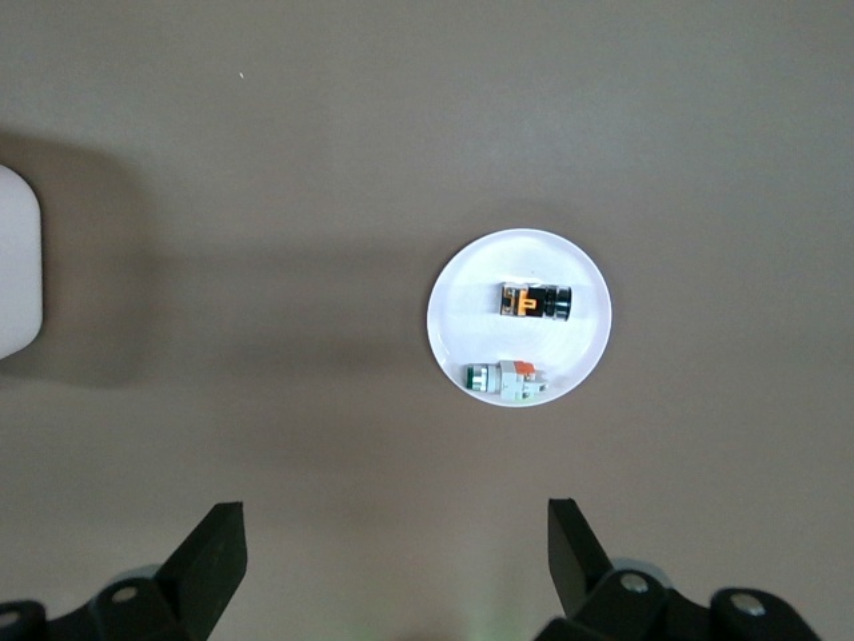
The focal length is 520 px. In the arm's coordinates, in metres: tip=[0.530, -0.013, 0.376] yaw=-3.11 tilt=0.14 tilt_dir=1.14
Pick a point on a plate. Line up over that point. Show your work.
Plate: pixel (574, 341)
Spot straight below the gripper: (437, 295)
Error right in the image ≈ 0.141 m
Error up in the image ≈ -0.050 m
Image right, in the arm's axes = (cos(yaw), sin(yaw)) = (cos(-3.11), sin(-3.11)) = (-1.000, -0.032)
Image up, in the arm's axes = (-sin(yaw), cos(yaw)) = (0.032, -1.000)
Move = error right · image right + error up · image up = 0.141 · (-1.000, -0.032) + (-0.050) · (0.032, -1.000) = (-0.143, 0.045) m
Goal = tip + move = (0.530, -0.013) + (-0.143, 0.045) = (0.387, 0.032) m
Distance to move = √((-0.143)² + 0.045²) = 0.150 m
Already lined up (within 0.02 m)? 0.150 ≥ 0.02, so no
